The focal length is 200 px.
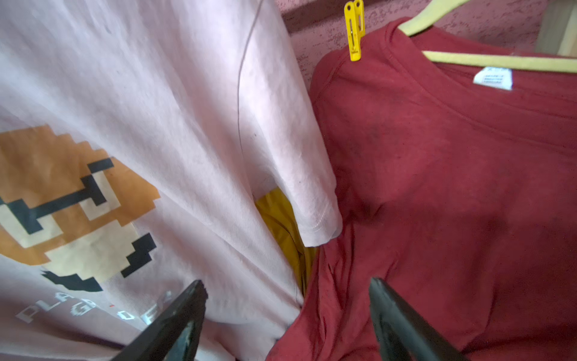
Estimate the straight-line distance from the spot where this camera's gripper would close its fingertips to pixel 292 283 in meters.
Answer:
0.170

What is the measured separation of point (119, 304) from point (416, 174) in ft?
1.096

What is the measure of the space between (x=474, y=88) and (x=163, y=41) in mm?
263

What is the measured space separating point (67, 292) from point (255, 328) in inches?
7.45

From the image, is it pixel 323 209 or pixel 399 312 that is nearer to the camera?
pixel 399 312

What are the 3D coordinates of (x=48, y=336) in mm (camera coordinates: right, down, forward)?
(-203, 128, 174)

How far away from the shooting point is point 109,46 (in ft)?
0.405

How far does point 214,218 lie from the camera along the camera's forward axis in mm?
188

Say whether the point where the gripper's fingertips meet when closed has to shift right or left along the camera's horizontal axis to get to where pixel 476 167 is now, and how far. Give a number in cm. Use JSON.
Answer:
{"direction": "right", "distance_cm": 19.5}

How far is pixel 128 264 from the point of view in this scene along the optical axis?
173 mm

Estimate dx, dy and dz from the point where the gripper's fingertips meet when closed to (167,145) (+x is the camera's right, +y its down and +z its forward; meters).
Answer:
(-0.092, -0.073, 0.063)

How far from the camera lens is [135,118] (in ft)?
0.474

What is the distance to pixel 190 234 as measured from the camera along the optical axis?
0.650 feet

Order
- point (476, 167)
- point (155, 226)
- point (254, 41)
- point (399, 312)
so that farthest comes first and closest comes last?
1. point (476, 167)
2. point (155, 226)
3. point (254, 41)
4. point (399, 312)

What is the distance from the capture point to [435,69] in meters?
0.206

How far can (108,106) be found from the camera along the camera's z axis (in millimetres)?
136

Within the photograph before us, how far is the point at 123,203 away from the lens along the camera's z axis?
16.9cm

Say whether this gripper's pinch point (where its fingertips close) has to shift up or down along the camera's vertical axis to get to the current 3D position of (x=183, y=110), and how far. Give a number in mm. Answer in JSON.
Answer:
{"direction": "up", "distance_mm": 96}

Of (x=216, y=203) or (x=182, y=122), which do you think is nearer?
(x=182, y=122)

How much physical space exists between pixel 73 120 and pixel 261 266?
19.2cm

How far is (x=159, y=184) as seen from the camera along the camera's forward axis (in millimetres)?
165

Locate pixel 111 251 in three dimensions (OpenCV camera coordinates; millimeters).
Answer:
(-143, 57, 166)

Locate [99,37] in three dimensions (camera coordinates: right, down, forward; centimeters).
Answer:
(-11.1, -7.7, 12.1)

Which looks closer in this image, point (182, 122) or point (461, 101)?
point (182, 122)

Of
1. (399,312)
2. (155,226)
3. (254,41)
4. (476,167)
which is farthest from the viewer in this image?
(476,167)

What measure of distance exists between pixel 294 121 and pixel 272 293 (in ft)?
0.617

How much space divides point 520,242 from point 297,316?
24.6cm
